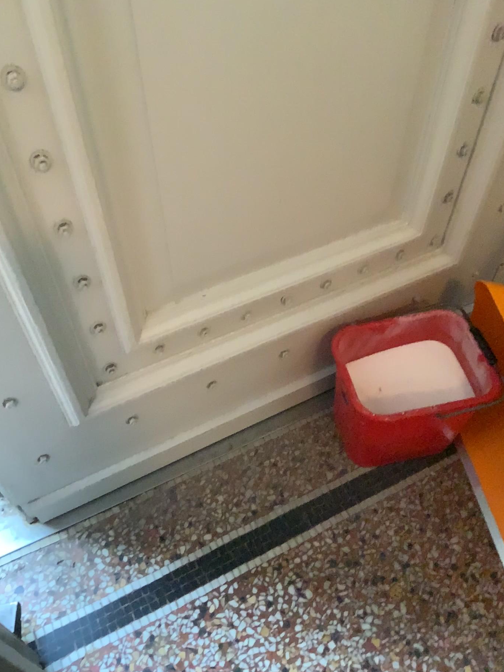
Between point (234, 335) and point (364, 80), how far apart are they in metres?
0.50

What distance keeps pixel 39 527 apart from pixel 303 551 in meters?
0.55

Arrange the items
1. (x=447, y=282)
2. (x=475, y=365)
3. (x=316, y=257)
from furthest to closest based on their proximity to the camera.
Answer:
(x=447, y=282) > (x=475, y=365) > (x=316, y=257)

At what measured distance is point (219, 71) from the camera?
29.2 inches

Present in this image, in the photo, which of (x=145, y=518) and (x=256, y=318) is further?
(x=145, y=518)

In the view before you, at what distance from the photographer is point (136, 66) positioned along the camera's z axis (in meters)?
0.69

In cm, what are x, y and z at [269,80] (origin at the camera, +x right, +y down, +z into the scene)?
(2, -34, 78)

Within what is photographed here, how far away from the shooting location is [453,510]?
126 cm

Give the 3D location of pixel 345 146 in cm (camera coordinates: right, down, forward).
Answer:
(15, -30, 94)

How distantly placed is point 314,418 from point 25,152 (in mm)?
928

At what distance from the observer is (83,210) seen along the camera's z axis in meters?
0.77

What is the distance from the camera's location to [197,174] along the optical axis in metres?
0.84

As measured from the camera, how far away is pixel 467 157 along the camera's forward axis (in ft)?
3.59

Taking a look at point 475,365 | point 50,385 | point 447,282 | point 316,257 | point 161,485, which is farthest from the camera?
point 447,282

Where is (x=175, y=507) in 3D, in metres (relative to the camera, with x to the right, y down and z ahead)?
(-0.16, 0.37, 1.28)

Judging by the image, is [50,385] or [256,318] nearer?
[50,385]

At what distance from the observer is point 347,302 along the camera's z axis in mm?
1218

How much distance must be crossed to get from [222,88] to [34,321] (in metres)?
0.41

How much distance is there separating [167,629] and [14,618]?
0.95 feet

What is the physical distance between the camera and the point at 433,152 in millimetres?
1030

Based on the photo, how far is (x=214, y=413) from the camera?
130 cm

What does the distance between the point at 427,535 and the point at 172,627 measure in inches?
21.4

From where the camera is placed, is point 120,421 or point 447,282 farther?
point 447,282
